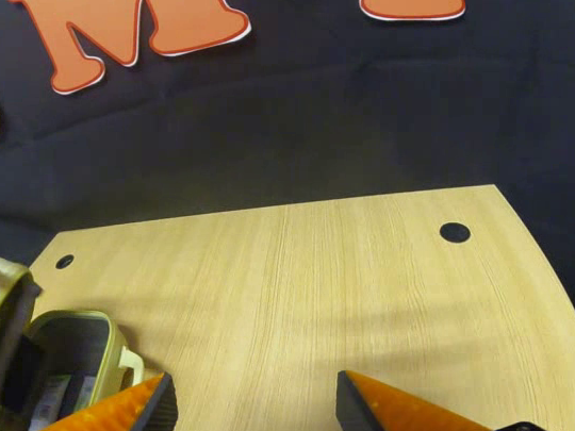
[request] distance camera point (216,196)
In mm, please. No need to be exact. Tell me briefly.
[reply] Its depth is about 677 millimeters.
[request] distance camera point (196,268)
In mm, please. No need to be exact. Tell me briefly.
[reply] Its depth is about 588 millimeters.
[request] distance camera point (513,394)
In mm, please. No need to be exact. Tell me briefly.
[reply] Its depth is about 283 millimeters.
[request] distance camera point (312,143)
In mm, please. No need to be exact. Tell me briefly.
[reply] Its depth is about 574 millimeters.
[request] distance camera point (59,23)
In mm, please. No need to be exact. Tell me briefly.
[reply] Its depth is about 379 millimeters.
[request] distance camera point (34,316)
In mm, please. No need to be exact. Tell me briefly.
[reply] Its depth is about 555 millimeters.
